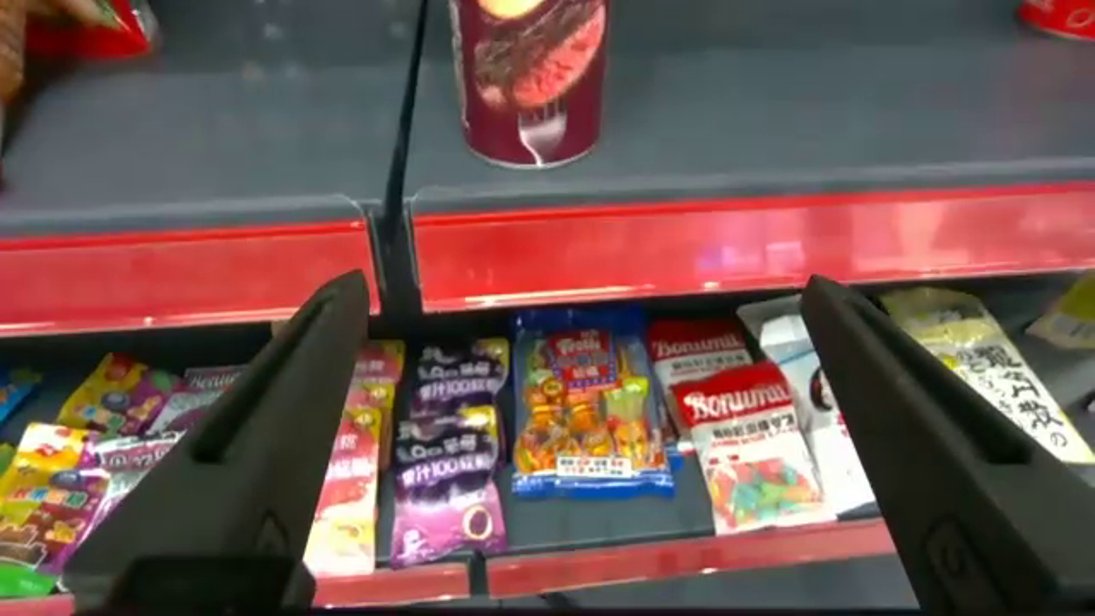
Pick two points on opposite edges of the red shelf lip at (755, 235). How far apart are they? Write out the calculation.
Physical size ~ 3.9 cm
Edge pixels: (754, 199), (758, 288)
Apparent size = sqrt((758 - 754)**2 + (288 - 199)**2) = 89 px
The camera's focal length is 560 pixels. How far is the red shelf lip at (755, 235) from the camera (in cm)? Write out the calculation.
Distance from the camera = focal length * physical size / apparent size = 560 * 3.9 / 89 = 24.5 cm
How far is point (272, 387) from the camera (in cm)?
9.0
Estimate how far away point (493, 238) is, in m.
0.225
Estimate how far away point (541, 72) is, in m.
0.215
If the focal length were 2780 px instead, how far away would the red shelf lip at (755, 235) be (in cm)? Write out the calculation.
Distance from the camera = focal length * physical size / apparent size = 2780 * 3.9 / 89 = 121.8 cm
